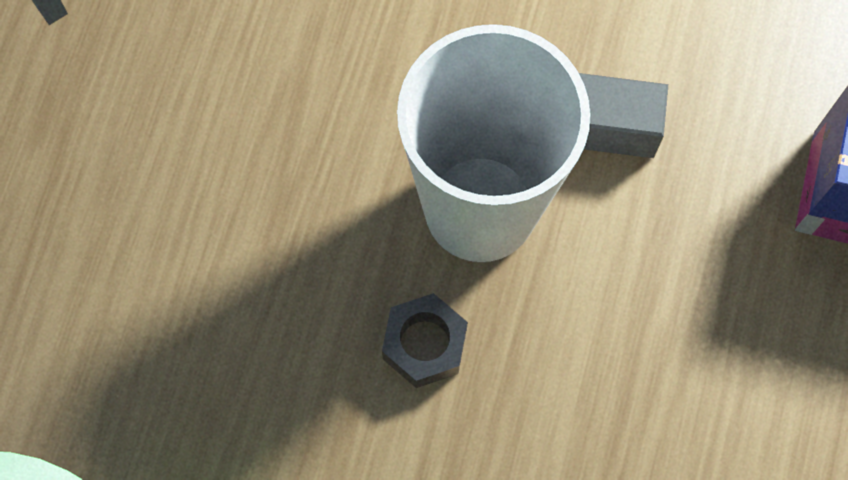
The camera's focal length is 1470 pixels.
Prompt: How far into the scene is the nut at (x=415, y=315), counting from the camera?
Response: 602 mm

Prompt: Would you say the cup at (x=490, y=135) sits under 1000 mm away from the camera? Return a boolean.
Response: true

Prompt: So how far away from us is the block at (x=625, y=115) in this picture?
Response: 612 mm

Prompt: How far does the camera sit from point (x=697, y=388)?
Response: 608 mm

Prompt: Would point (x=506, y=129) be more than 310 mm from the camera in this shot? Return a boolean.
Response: true

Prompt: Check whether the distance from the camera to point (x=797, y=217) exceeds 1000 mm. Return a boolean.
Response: false

